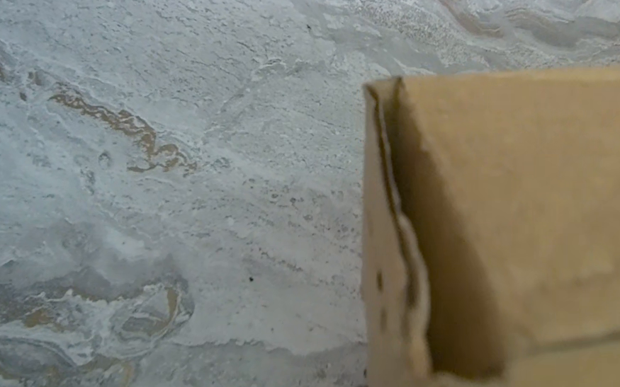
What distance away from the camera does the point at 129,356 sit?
0.634 ft

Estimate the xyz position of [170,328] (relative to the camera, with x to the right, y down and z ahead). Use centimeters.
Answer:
(-5.0, 4.6, 19.7)

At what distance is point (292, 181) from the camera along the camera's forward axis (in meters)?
0.222

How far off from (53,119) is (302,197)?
0.113 m

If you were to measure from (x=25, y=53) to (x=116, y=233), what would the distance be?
9.7cm

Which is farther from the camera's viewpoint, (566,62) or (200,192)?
(566,62)

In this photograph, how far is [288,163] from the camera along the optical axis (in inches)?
8.88

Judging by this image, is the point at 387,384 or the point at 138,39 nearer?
the point at 387,384

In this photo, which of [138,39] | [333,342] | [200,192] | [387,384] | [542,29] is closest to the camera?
[387,384]

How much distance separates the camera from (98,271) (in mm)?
204

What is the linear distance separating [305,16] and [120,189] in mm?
125

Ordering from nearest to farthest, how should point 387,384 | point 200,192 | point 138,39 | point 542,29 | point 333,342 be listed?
point 387,384 → point 333,342 → point 200,192 → point 138,39 → point 542,29

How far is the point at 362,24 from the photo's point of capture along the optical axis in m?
0.261

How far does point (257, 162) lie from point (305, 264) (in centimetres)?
5.0

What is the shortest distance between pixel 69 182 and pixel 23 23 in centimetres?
8.5

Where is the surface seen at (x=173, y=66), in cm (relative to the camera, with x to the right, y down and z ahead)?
(-6.5, -5.9, 24.1)

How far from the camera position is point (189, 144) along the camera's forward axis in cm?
22.6

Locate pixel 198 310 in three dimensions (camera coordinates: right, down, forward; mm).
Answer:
(-41, 41, 200)

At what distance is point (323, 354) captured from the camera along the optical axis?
19.6 cm

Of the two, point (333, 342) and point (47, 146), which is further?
point (47, 146)

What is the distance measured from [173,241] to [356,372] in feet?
0.290

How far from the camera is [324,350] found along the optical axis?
0.643 ft

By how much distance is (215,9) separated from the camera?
257 millimetres
